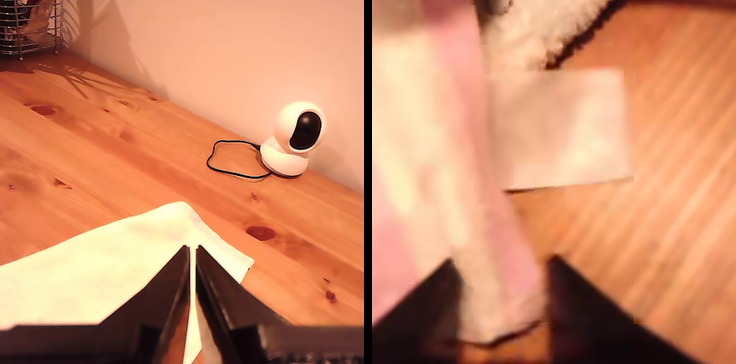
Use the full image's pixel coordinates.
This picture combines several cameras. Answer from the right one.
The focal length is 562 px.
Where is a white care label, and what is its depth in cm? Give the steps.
Location: (563, 126)
Opposite edges: (495, 134), (627, 123)
Span in pixels = sqrt((627 - 495)**2 + (134 - 123)**2) = 132 px
Real span ~ 3.3 cm
Depth = focal length * real span / span in pixels = 562 * 3.3 / 132 = 14.0 cm
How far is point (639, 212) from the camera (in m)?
0.134
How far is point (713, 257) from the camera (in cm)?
12.9
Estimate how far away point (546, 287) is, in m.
0.130
